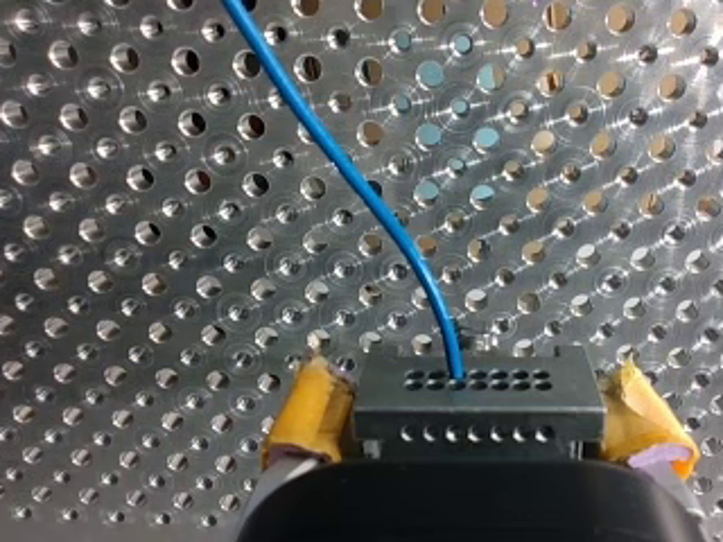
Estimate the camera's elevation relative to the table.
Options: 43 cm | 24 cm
24 cm
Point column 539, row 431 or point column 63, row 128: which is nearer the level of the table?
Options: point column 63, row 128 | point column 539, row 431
point column 63, row 128
